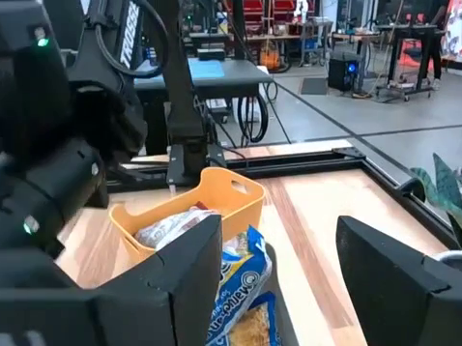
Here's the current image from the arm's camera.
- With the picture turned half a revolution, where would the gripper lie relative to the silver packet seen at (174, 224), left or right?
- left
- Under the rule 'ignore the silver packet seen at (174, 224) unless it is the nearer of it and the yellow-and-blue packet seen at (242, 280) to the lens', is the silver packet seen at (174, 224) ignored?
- yes
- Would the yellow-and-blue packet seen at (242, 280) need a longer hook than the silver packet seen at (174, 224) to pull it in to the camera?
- no
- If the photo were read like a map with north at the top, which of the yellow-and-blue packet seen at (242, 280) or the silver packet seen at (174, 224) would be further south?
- the yellow-and-blue packet
